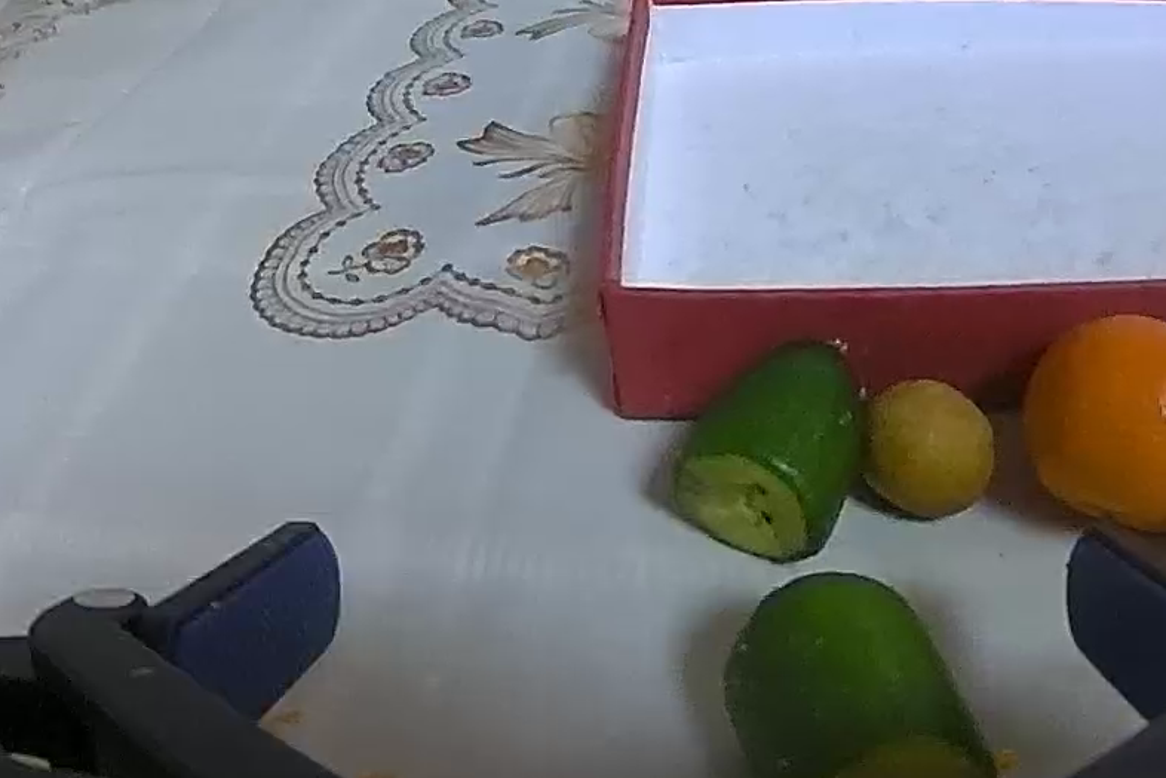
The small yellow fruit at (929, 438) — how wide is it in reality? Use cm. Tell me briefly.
About 2.4cm.
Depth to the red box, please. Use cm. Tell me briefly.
33.1cm or so.
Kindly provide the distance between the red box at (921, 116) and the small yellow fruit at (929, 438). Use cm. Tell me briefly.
Close to 15.6cm.
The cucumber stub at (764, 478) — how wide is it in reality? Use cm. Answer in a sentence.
That'd be about 3.0cm.
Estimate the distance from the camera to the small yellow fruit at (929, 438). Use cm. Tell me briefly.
Maybe 19.7cm.
